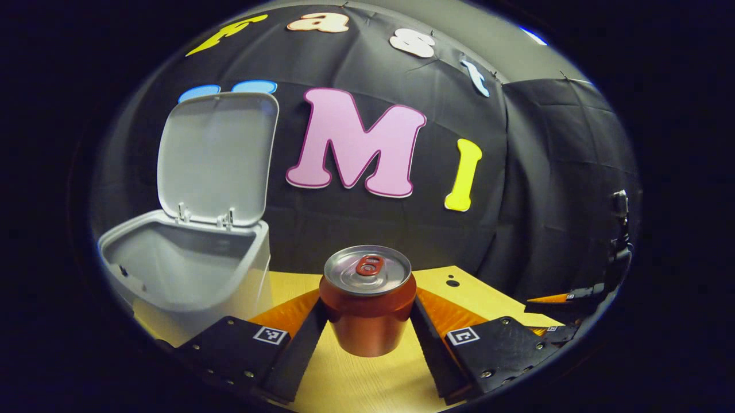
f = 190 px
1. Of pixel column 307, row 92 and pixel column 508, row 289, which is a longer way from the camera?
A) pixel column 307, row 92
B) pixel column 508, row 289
B
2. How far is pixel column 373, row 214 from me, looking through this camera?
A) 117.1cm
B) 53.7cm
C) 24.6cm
B
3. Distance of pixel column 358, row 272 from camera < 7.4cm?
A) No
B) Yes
A
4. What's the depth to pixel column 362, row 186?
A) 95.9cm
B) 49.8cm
B
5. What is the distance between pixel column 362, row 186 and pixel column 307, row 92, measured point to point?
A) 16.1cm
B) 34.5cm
B
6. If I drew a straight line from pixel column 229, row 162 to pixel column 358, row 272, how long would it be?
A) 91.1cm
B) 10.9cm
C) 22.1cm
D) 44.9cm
C
